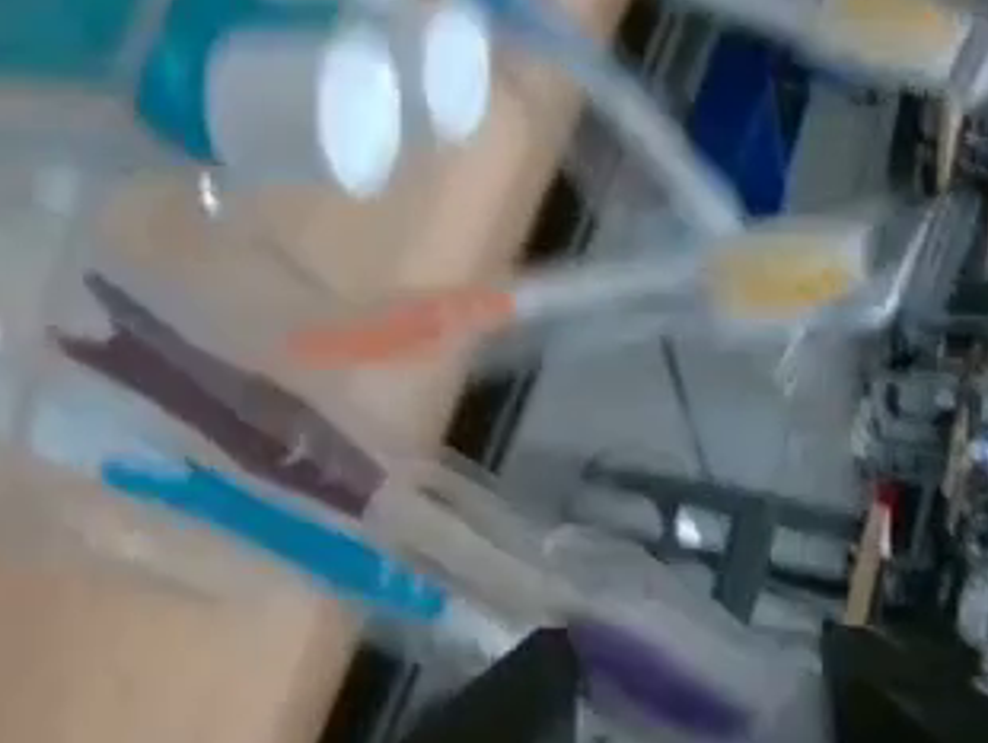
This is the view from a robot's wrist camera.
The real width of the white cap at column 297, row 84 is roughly three centimetres.
